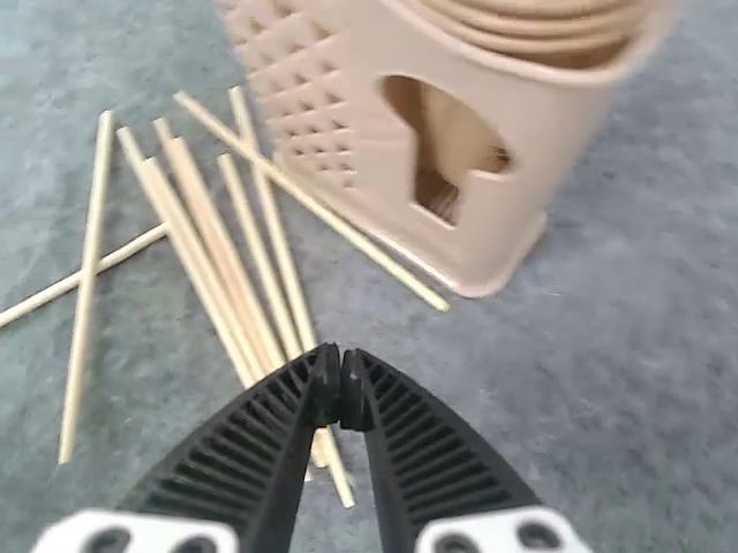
is the surface at [44, 46] behind the surface at [573, 444] depth-wise
Yes or no? Yes.
I want to know how far the surface at [44, 46] is from the surface at [224, 75]. (Unit: centimeters) 12.0
Let me check the distance from the surface at [573, 444] to the surface at [472, 28]. (Unit: centimeters) 18.9
